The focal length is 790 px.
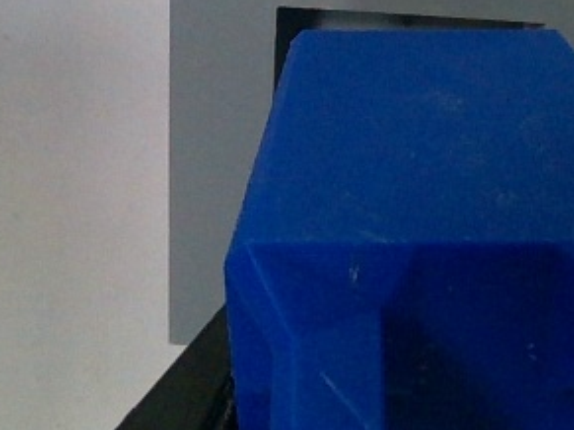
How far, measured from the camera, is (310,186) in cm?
7.8

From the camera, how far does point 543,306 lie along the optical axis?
0.230 feet

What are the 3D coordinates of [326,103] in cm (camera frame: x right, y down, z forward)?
(0.5, -1.4, 9.7)

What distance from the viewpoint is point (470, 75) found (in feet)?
0.349

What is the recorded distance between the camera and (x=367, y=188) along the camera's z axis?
7.7 centimetres

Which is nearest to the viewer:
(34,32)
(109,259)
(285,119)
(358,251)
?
(358,251)

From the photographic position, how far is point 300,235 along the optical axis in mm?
69

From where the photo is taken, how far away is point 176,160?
0.494 ft

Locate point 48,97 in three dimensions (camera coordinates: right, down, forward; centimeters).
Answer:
(-6.8, -3.4, 22.9)

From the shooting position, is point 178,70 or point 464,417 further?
point 178,70

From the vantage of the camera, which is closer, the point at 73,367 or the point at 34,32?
the point at 34,32

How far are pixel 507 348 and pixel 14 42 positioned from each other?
0.190m

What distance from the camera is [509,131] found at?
0.292 ft

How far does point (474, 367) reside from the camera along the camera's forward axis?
0.072 m

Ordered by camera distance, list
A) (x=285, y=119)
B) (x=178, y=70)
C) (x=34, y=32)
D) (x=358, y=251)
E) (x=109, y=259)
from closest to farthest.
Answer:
(x=358, y=251) → (x=285, y=119) → (x=178, y=70) → (x=34, y=32) → (x=109, y=259)

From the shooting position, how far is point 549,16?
0.460ft

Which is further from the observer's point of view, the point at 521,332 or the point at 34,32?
the point at 34,32

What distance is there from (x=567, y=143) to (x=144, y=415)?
0.053 metres

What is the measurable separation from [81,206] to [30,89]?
0.121 feet

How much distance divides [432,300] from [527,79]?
0.048 meters

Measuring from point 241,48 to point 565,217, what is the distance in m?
0.085

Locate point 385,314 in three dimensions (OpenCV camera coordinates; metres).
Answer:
(0.009, 0.009, 0.071)

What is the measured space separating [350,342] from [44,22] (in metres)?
0.182
